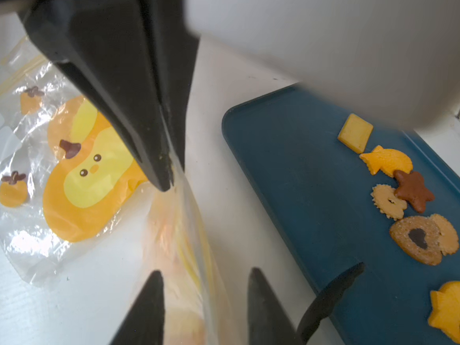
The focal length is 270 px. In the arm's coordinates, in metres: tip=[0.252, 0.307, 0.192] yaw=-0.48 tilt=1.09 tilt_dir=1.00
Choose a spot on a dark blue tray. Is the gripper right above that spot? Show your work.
Dark blue tray: at (312, 183)
Going straight down, the gripper lands at: (170, 318)
Error right in the image ≈ 0.165 m
Error up in the image ≈ 0.133 m
Image right, in the arm's axes = (cos(yaw), sin(yaw)) = (cos(-0.48), sin(-0.48)) = (0.887, -0.462)
Image up, in the arm's axes = (-sin(yaw), cos(yaw)) = (0.462, 0.887)
Move = error right × image right + error up × image up = 0.165 × (0.887, -0.462) + 0.133 × (0.462, 0.887) = (0.208, 0.042) m
Goal = tip + move = (0.252, 0.307) + (0.208, 0.042) = (0.460, 0.349) m
Length of the move = √(0.208² + 0.042²) = 0.212 m
Lined up (within 0.02 m)? 0.212 ≥ 0.02, so no
